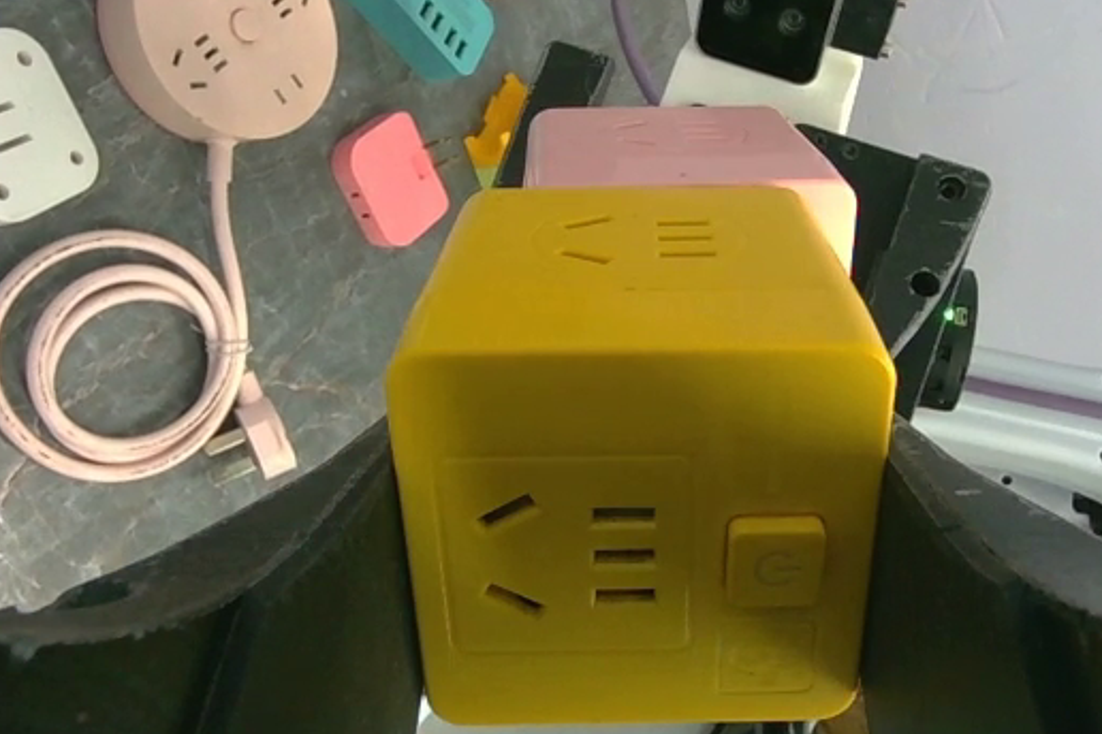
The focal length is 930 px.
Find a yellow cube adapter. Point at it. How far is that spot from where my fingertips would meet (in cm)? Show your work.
Where the fingertips would meet: at (641, 397), depth ≈ 14.9 cm
Yellow cube adapter: at (641, 376), depth ≈ 9.8 cm
Ahead = object depth - fingertip depth = 9.8 - 14.9 = -5.1 cm
Right of the fingertips ≈ 0.1 cm
Down from the fingertips ≈ -0.9 cm
Distance = √(ahead² + right² + down²) = √((-5.1)² + 0.1² + (-0.9)²) = 5.2 cm
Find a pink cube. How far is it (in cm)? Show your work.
Pixel: (680, 146)
Edge pixels: (535, 117), (856, 200)
Apparent size = √((856 - 535)² + (200 - 117)²) = 332 px
True size ≈ 6.6 cm
Depth = focal length × true size / apparent size = 930 × 6.6 / 332 = 18.5 cm
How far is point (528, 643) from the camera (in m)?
0.111
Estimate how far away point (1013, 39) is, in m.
0.720
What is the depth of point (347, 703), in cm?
8.4
